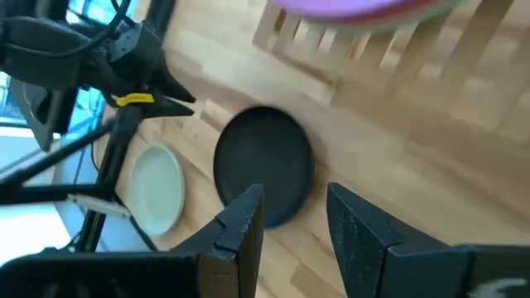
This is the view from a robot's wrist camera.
- fingertips to the black plate at 263,153 along approach axis: 318 mm
- the black plate at 263,153 side relative to gripper (left/right): left
